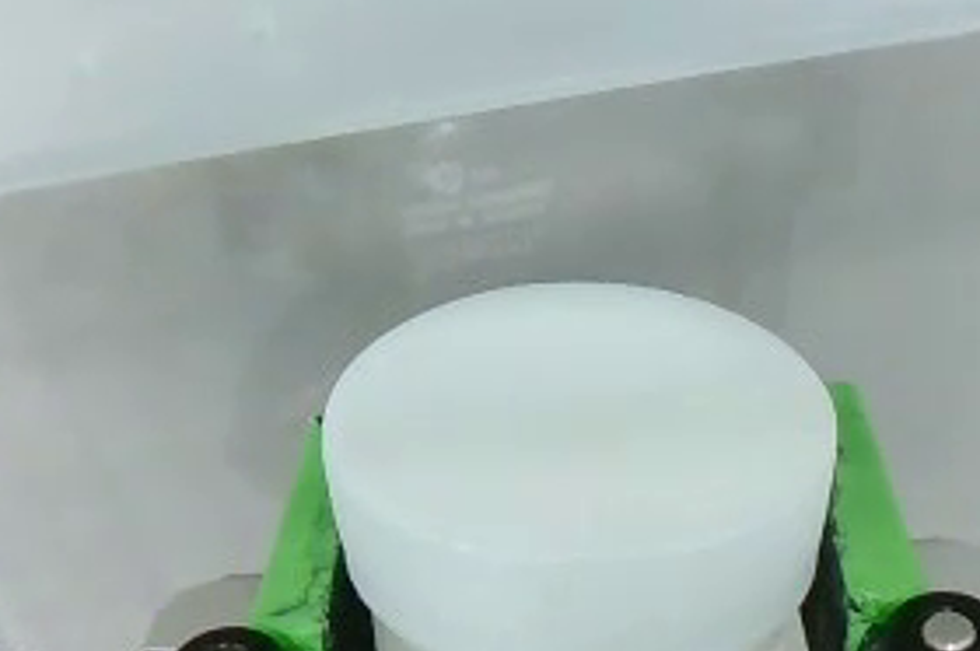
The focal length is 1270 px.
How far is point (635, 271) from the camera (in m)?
0.16
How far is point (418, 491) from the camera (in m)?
0.12
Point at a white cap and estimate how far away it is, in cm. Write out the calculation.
Pixel: (582, 474)
Endpoints: (330, 486), (831, 486)
Size in pixels = 831 - 330 = 501 px
True size ≈ 4.9 cm
Depth = focal length · true size / size in pixels = 1270 · 4.9 / 501 = 12.4 cm
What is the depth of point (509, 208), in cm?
15.6
